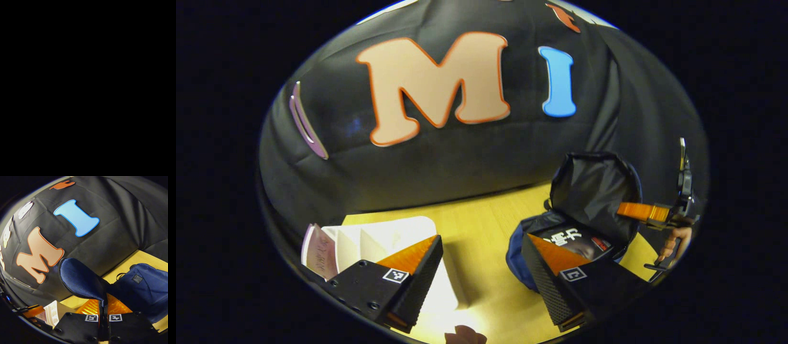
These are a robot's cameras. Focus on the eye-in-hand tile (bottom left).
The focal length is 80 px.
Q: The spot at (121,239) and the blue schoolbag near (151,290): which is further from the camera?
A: The spot at (121,239)
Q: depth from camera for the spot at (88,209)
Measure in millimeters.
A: 322 mm
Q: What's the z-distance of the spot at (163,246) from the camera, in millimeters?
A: 293 mm
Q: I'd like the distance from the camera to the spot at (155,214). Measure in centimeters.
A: 21.2 cm
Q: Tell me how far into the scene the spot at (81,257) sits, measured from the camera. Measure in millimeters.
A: 417 mm
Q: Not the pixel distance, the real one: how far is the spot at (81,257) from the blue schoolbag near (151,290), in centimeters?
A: 37.8 cm
